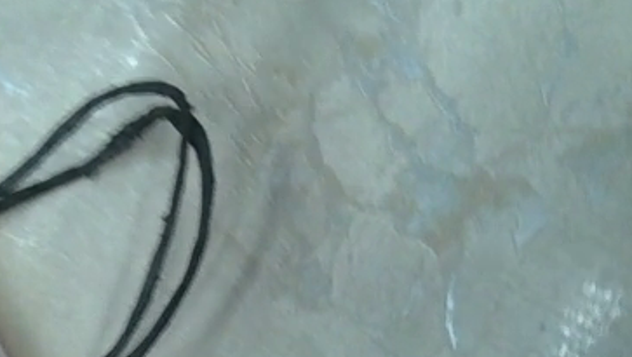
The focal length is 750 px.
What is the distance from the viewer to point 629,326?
0.796 feet

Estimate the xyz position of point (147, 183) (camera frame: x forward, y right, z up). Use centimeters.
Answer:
(24.6, -5.6, -0.2)

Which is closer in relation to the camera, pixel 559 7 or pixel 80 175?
pixel 80 175

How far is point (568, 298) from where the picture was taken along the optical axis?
24.4cm

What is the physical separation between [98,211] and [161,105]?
0.137 ft

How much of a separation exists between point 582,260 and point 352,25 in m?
0.106

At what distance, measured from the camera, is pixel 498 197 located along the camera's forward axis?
0.825ft

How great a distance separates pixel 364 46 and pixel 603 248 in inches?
3.92

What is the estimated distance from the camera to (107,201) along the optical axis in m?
0.244

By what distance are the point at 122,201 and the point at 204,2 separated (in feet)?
0.244

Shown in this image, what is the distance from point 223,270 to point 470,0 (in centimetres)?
12.2

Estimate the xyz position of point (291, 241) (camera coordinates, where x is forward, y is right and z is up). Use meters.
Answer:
(0.244, -0.008, -0.021)

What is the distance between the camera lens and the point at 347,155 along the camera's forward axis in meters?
0.252

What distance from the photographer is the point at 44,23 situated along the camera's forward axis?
0.850 ft

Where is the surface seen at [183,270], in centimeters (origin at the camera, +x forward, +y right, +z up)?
(23.9, -4.3, -3.0)

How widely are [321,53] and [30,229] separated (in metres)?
0.114

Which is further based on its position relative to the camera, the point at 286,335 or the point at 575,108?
the point at 575,108

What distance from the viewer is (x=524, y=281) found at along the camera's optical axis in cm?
24.5

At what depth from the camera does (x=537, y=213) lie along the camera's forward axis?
0.822 ft

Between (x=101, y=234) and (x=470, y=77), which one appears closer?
(x=101, y=234)

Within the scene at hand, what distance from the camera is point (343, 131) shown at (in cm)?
25.4
